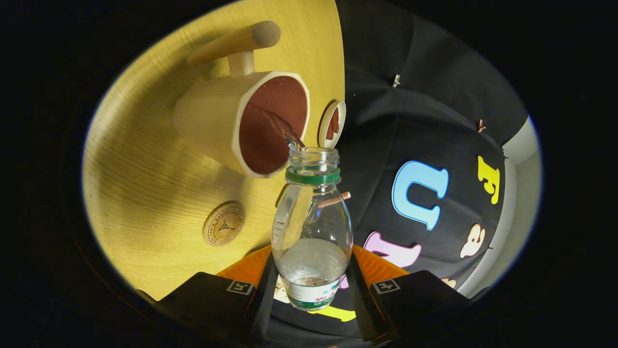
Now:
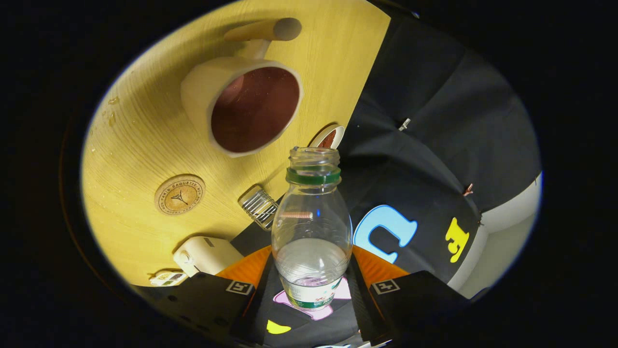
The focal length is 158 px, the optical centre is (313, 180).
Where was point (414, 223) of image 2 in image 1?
[444, 171]
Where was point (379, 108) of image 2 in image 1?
[366, 73]
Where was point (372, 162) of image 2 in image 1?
[382, 124]
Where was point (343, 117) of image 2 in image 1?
[338, 93]
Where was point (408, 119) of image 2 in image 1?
[397, 75]
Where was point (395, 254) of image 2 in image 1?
[437, 208]
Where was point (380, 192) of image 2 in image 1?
[401, 149]
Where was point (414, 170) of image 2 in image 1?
[424, 121]
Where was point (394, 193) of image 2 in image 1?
[414, 146]
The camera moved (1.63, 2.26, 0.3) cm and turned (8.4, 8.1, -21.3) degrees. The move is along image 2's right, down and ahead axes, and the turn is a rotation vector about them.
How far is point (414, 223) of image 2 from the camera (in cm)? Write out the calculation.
Match in image 1: (444, 171)
Lens distortion: too large to triangulate
Estimated depth ~ 68.5 cm
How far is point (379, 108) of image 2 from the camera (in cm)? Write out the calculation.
Match in image 1: (366, 73)
Lens distortion: too large to triangulate
Estimated depth ~ 88.8 cm
